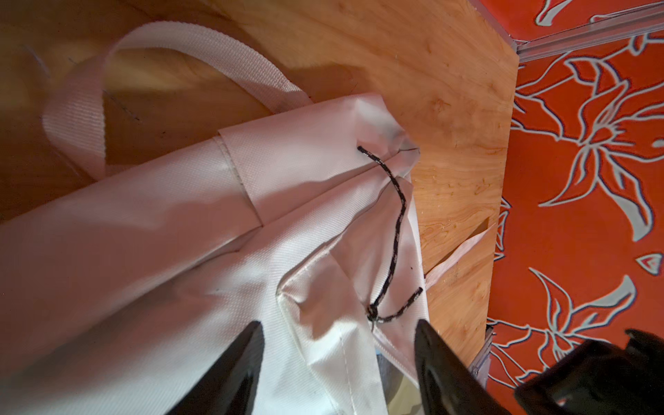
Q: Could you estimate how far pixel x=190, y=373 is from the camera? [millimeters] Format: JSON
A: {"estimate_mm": 103}
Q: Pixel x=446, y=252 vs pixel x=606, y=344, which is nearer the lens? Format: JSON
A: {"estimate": "pixel x=606, y=344"}
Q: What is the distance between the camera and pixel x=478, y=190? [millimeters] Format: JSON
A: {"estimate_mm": 483}
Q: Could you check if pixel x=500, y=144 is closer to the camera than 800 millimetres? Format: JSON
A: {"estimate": true}
